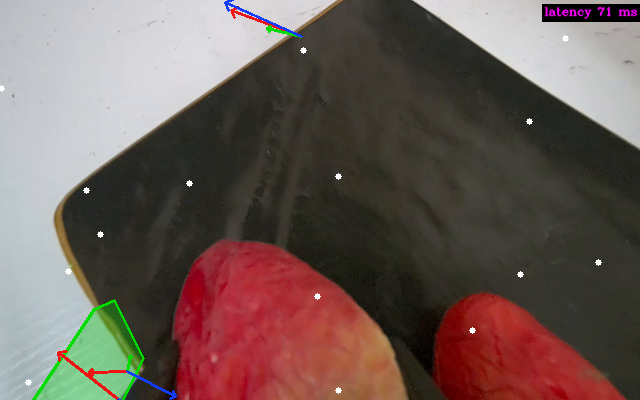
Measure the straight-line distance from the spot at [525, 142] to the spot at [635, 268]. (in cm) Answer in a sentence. Measured in 3D, the distance from the spot at [525, 142] to the spot at [635, 268] is 6.1 cm.
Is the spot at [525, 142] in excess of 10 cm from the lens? Yes
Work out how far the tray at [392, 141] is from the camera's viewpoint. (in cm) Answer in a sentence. The camera is separated from the tray at [392, 141] by 16.2 cm.
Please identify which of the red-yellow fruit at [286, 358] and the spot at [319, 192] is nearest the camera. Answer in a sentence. Looking at the red-yellow fruit at [286, 358] and the spot at [319, 192], what sits nearer the lens is the red-yellow fruit at [286, 358].
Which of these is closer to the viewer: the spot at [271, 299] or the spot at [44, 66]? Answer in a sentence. Between the spot at [271, 299] and the spot at [44, 66], the one closer to the camera is the spot at [271, 299].
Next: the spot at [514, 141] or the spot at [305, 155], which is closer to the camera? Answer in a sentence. In this photo, of the spot at [514, 141] and the spot at [305, 155], the one closer to the camera is the spot at [305, 155].
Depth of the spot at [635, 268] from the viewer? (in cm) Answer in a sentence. The picture puts the spot at [635, 268] at a depth of 15.5 cm.
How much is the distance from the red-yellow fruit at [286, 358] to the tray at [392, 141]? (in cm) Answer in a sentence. The red-yellow fruit at [286, 358] and the tray at [392, 141] are 11.4 cm apart.
